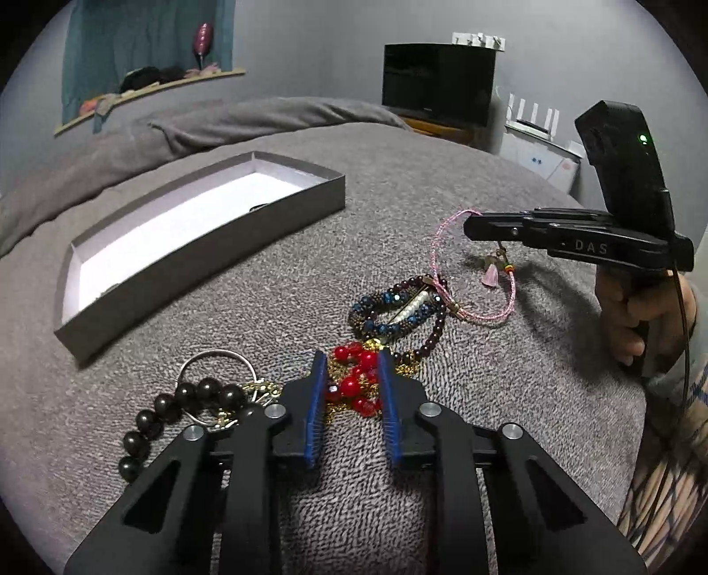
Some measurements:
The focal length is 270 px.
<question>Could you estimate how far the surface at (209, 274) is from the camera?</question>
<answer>18.8 centimeters</answer>
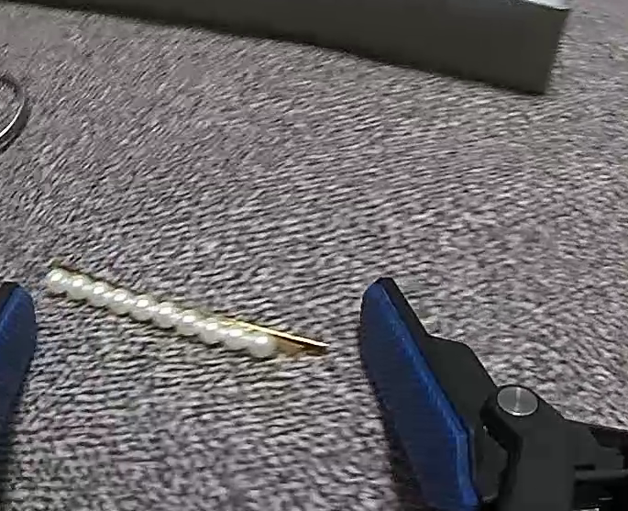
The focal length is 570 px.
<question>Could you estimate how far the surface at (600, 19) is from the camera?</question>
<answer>23.3 centimeters</answer>
